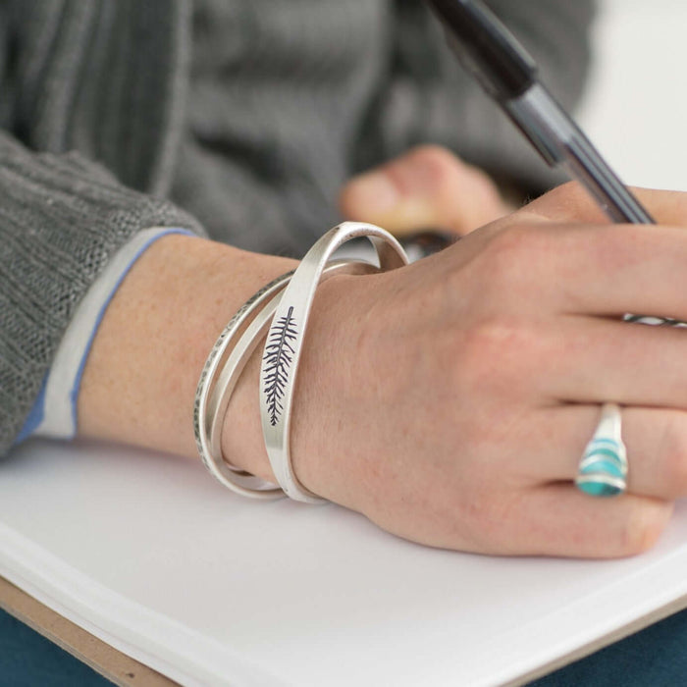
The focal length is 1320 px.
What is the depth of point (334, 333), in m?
0.34
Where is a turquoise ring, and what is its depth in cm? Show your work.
Pixel: (605, 457)
Edges: (599, 496), (612, 403)
Size in pixels = √((612 − 599)² + (496 − 403)²) = 94 px
True size ≈ 2.1 cm
Depth = focal length × true size ÷ size in pixels = 1320 × 2.1 ÷ 94 = 29.5 cm
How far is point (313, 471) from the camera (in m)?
0.34
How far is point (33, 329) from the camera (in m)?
0.39
